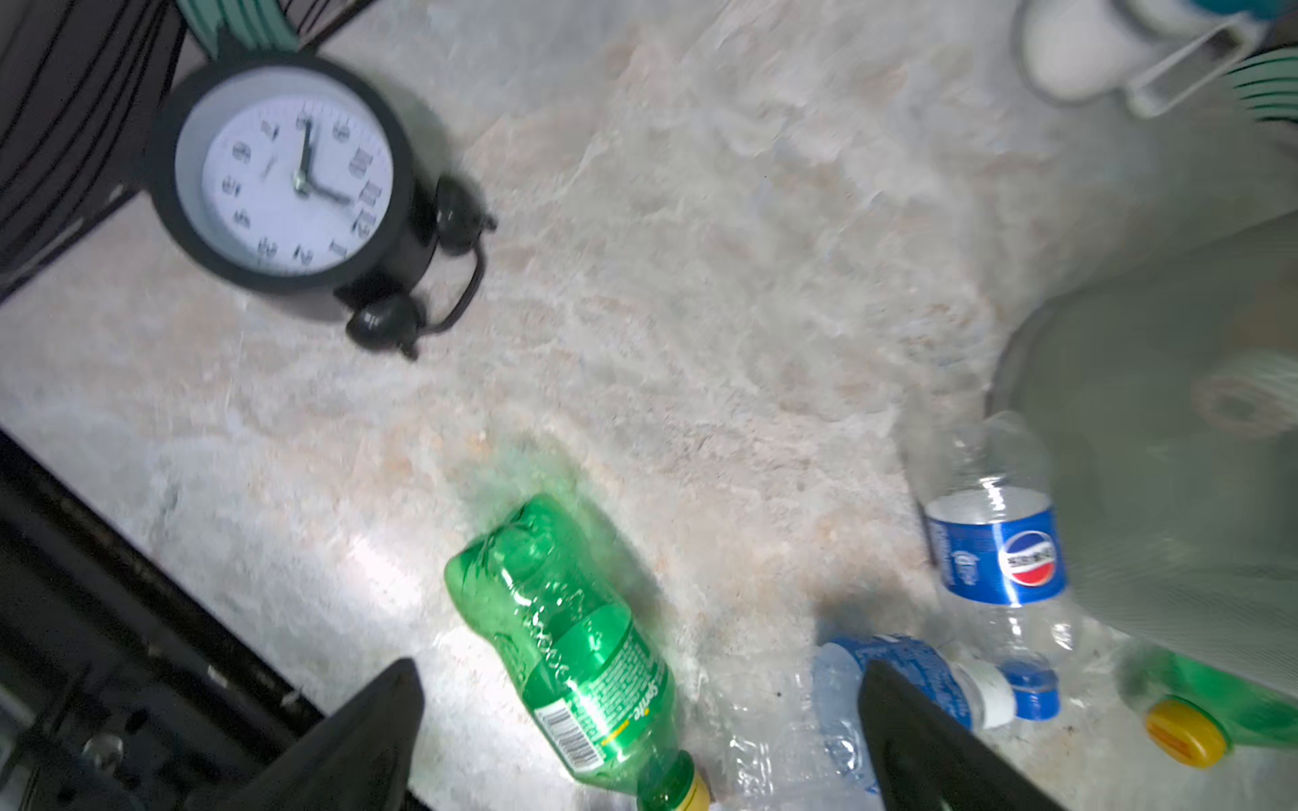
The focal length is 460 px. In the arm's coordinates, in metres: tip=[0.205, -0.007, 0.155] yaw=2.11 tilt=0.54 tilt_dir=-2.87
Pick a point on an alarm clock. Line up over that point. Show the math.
Alarm clock: pixel (295, 201)
Where the gripper would land: (590, 532)
Gap right in the image: about -0.134 m
Gap up in the image: about 0.149 m
Image right, in the arm's axes = (cos(yaw), sin(yaw)) = (cos(2.11), sin(2.11)) = (-0.513, 0.858)
Image up, in the arm's axes = (-sin(yaw), cos(yaw)) = (-0.858, -0.513)
Move = gap right * image right + gap up * image up = -0.134 * (-0.513, 0.858) + 0.149 * (-0.858, -0.513) = (-0.059, -0.191) m
New position = tip + move = (0.205, -0.007) + (-0.059, -0.191) = (0.146, -0.198) m
Distance to move = sqrt((-0.059)^2 + (-0.191)^2) = 0.200 m
Lined up already (within 0.02 m)? 0.200 >= 0.02, so no
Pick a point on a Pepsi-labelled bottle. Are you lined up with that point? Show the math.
Pepsi-labelled bottle: pixel (975, 468)
Where the gripper would land: (590, 532)
Gap right in the image: about 0.207 m
Gap up in the image: about 0.031 m
Image right, in the arm's axes = (cos(yaw), sin(yaw)) = (cos(2.11), sin(2.11)) = (-0.513, 0.858)
Image up, in the arm's axes = (-sin(yaw), cos(yaw)) = (-0.858, -0.513)
Move = gap right * image right + gap up * image up = 0.207 * (-0.513, 0.858) + 0.031 * (-0.858, -0.513) = (-0.133, 0.162) m
New position = tip + move = (0.205, -0.007) + (-0.133, 0.162) = (0.072, 0.155) m
Distance to move = sqrt((-0.133)^2 + 0.162^2) = 0.210 m
Lined up (within 0.02 m)? 0.210 >= 0.02, so no
